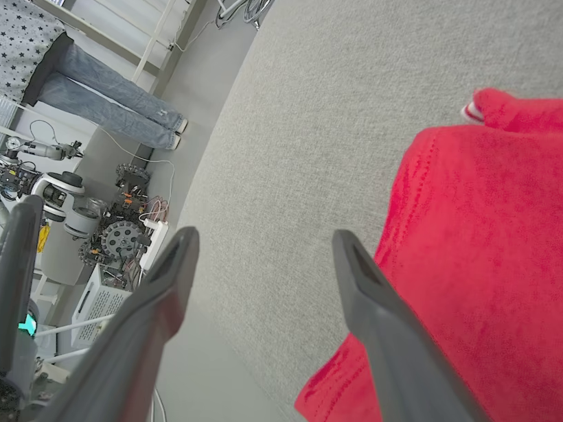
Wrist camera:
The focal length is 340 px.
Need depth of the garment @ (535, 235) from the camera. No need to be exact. 13 cm
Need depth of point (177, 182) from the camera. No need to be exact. 171 cm
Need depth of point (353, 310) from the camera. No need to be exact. 9 cm
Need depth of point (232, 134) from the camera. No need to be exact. 42 cm
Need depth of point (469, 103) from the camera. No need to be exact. 18 cm
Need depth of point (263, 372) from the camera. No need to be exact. 25 cm
